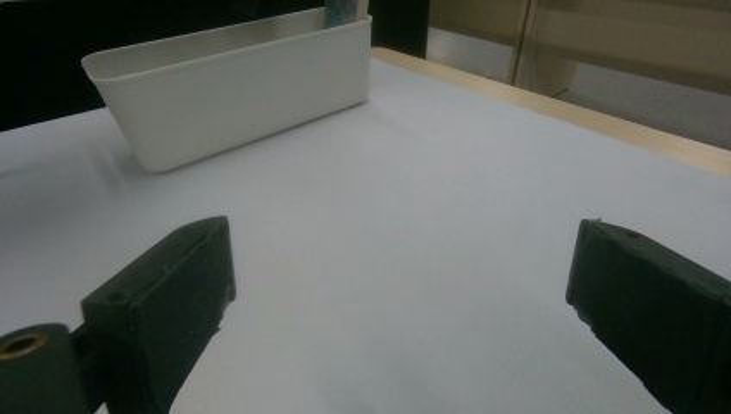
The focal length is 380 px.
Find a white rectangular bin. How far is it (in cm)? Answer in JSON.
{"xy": [204, 90], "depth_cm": 33.5}
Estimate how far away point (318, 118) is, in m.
0.43
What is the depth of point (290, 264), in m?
0.26
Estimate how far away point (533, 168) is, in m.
0.34
